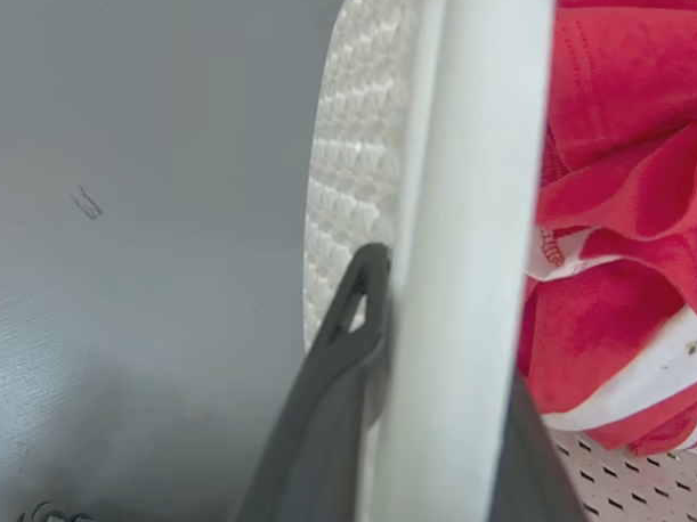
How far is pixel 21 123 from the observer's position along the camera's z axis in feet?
1.071

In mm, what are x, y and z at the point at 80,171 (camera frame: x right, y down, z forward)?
(-157, -53, 336)

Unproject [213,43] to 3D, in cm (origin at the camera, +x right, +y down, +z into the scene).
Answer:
(-7.7, -12.5, 31.9)

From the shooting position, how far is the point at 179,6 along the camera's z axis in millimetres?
311

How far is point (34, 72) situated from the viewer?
320 mm

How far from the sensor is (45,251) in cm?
34.4

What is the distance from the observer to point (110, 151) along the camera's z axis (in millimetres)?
333

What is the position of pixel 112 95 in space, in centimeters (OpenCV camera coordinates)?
(-13.6, -9.6, 32.5)

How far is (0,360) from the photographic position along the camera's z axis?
35.3 cm

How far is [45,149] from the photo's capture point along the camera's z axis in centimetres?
33.1

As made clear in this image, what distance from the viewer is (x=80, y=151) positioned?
333 millimetres

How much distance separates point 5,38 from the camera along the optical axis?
1.028 feet
